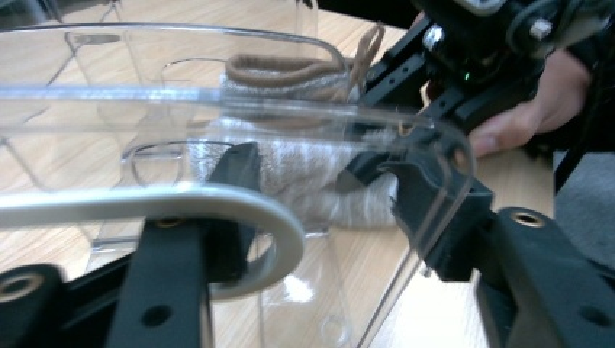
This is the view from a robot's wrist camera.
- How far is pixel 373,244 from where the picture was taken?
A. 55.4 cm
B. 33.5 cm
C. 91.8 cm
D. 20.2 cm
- D
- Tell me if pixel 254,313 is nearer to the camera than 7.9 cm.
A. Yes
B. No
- B
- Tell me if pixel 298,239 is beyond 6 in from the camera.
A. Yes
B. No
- B
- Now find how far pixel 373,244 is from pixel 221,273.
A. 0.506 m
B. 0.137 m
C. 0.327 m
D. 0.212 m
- B
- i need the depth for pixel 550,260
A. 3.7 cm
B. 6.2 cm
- B
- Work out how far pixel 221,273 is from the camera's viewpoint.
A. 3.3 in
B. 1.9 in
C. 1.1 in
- A
